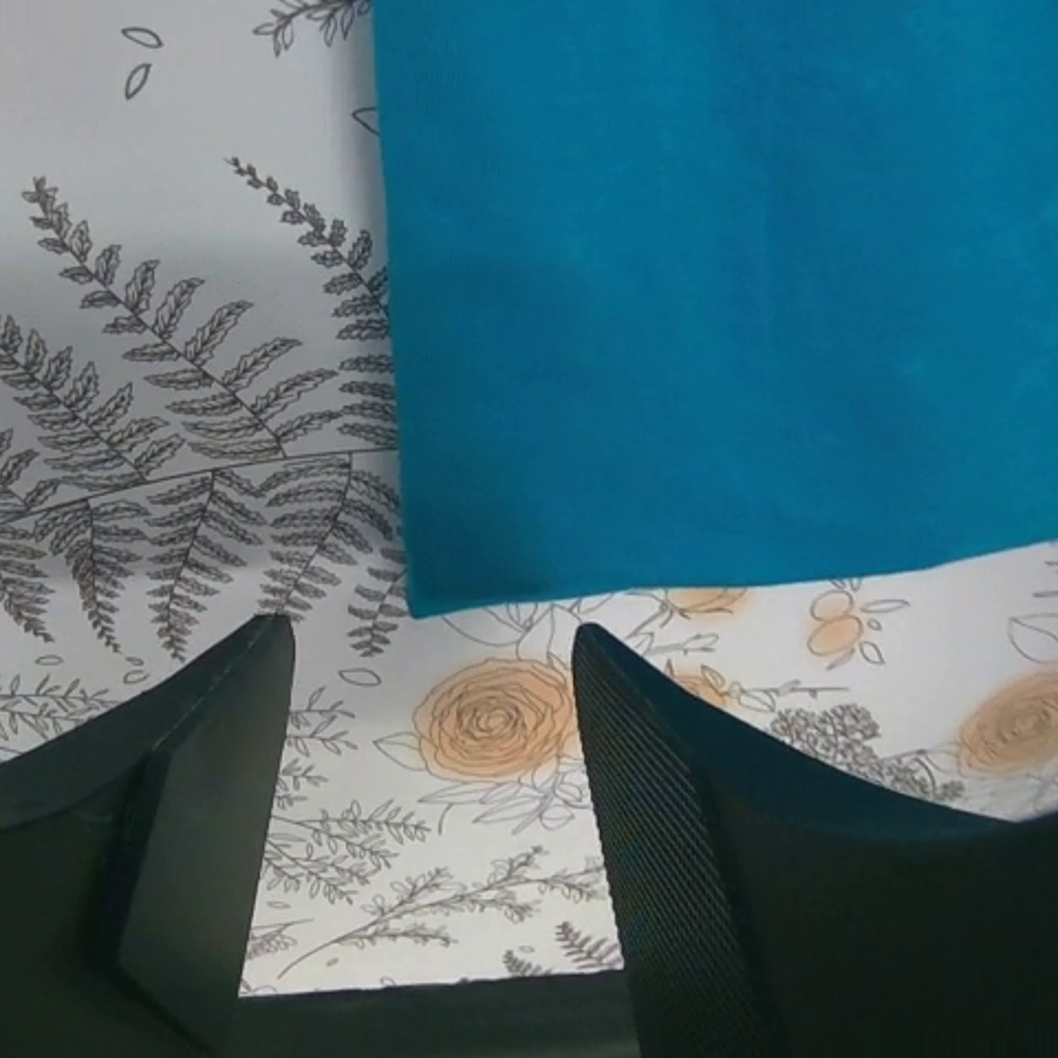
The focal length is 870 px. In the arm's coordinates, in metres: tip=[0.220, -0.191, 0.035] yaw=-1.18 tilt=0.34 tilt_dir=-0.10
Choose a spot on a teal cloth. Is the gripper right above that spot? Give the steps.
Teal cloth: at (774, 285)
Where the gripper would land: (408, 573)
Error right in the image ≈ 0.060 m
Error up in the image ≈ 0.054 m
Image right, in the arm's axes = (cos(yaw), sin(yaw)) = (cos(-1.18), sin(-1.18)) = (0.381, -0.925)
Image up, in the arm's axes = (-sin(yaw), cos(yaw)) = (0.925, 0.381)
Move = error right × image right + error up × image up = 0.060 × (0.381, -0.925) + 0.054 × (0.925, 0.381) = (0.073, -0.035) m
New position = tip + move = (0.220, -0.191) + (0.073, -0.035) = (0.293, -0.226) m
Distance to move = √(0.073² + (-0.035)²) = 0.081 m
Lined up (within 0.02 m)? 0.081 ≥ 0.02, so no
